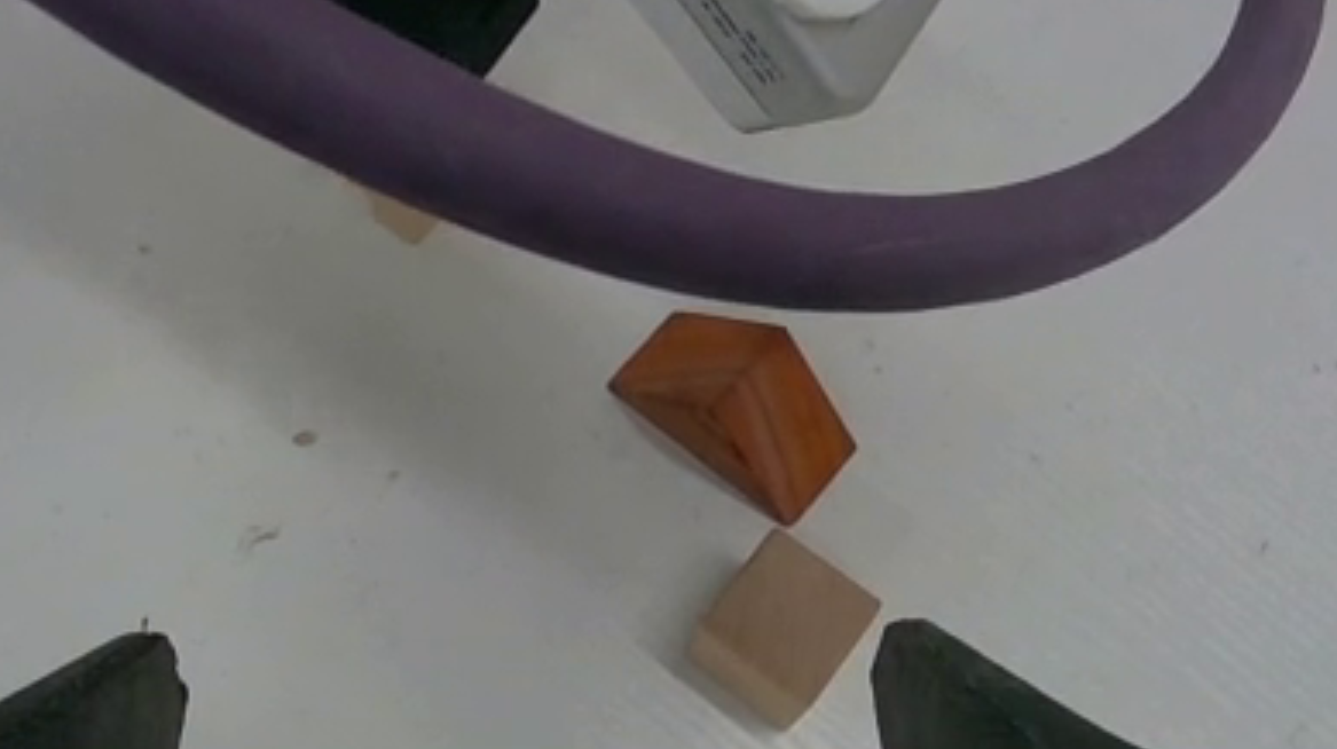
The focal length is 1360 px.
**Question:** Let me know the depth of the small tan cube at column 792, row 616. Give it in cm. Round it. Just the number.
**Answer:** 30

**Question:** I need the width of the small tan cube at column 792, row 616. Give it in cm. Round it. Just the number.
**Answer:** 3

